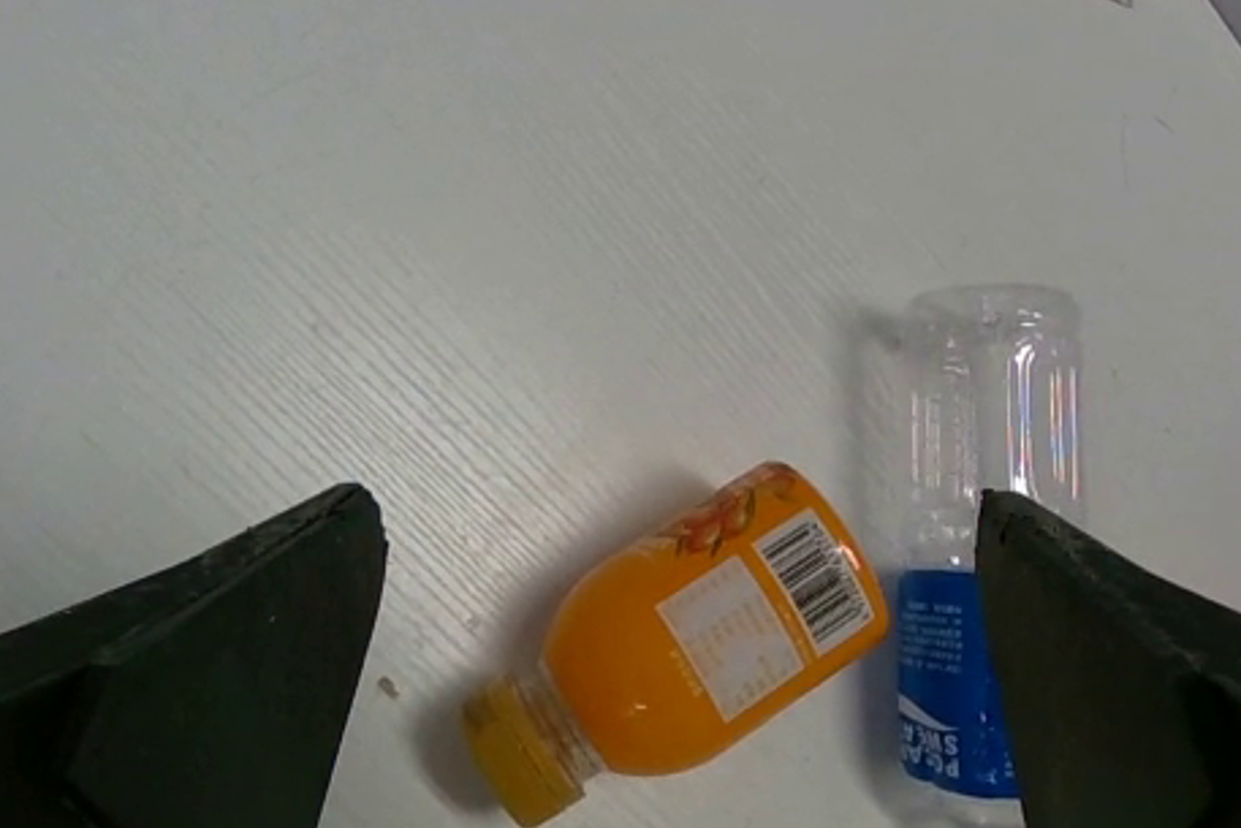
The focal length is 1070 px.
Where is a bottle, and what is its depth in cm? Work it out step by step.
Pixel: (748, 601)
Endpoints: (486, 774), (848, 533)
Size in the image = sqrt((848 - 486)^2 + (774 - 533)^2) = 435 px
True size: about 11.5 cm
Distance = focal length * true size / size in the image = 1070 * 11.5 / 435 = 28.3 cm
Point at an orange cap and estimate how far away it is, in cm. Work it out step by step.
Pixel: (525, 769)
Endpoints: (477, 695), (555, 816)
Size in the image = sqrt((555 - 477)^2 + (816 - 695)^2) = 144 px
True size: about 3.8 cm
Distance = focal length * true size / size in the image = 1070 * 3.8 / 144 = 28.2 cm
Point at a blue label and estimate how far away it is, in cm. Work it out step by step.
Pixel: (954, 715)
Endpoints: (948, 572), (961, 794)
Size in the image = sqrt((961 - 948)^2 + (794 - 572)^2) = 222 px
True size: about 6.9 cm
Distance = focal length * true size / size in the image = 1070 * 6.9 / 222 = 33.3 cm
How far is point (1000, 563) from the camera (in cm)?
13.6
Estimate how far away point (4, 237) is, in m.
0.279
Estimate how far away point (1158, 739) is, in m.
0.087
